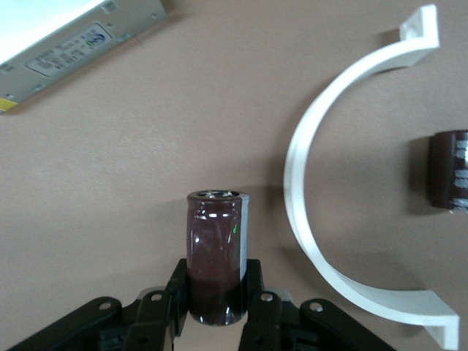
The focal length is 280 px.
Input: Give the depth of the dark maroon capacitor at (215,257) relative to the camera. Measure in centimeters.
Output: approximately 13.0 centimeters
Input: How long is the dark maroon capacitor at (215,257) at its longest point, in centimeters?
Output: approximately 6.3 centimeters
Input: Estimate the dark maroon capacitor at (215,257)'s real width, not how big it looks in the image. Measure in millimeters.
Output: approximately 29 millimeters
